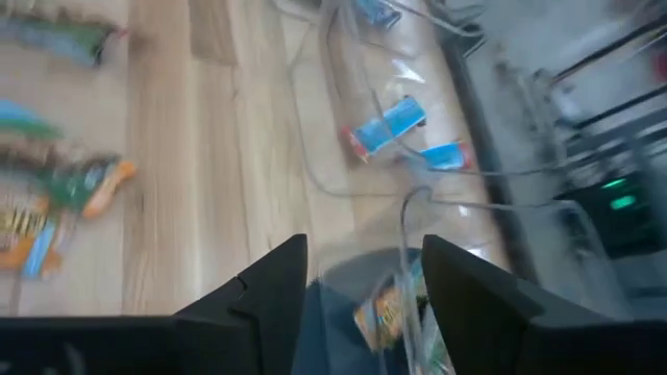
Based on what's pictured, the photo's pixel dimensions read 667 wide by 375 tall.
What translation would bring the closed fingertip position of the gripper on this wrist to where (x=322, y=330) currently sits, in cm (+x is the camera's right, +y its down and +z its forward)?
(-1.9, 8.5, 14.0)

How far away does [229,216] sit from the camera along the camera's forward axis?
0.800ft

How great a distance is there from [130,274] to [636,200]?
288.6cm

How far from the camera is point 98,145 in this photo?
213 mm

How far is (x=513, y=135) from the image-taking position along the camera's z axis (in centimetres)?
41.4

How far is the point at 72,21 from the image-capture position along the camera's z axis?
0.208 meters

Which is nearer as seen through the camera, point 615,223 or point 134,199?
point 134,199

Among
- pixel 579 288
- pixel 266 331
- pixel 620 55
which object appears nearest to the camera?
pixel 266 331

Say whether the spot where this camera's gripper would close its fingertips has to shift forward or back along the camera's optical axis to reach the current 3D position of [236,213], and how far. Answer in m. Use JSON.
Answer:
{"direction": "forward", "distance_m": 0.138}

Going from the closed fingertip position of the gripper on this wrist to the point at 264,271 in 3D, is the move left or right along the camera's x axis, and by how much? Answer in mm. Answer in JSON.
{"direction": "left", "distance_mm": 27}

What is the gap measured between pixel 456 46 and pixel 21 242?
540 millimetres

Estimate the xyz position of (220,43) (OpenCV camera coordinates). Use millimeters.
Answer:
(-99, -128, 291)

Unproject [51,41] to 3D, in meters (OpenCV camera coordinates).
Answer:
(-0.177, -0.094, 0.209)

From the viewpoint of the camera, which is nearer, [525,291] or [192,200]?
[525,291]

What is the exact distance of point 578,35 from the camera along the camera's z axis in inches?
121.90

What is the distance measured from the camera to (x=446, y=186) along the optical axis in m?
0.396

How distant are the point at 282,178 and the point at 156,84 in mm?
116

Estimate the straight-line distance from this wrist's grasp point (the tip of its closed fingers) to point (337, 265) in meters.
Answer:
0.174

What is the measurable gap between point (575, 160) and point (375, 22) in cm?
300.3

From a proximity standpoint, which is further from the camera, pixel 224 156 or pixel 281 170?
pixel 281 170

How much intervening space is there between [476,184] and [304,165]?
0.249m

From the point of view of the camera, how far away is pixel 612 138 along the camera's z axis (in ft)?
8.184

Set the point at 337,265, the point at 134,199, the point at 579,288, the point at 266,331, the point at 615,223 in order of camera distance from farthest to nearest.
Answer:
the point at 615,223, the point at 579,288, the point at 337,265, the point at 134,199, the point at 266,331

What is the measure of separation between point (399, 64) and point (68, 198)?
375mm

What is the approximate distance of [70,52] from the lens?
216 millimetres

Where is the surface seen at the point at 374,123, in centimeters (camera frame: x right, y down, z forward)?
(3.9, -6.6, 33.2)

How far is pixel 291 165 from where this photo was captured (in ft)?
0.947
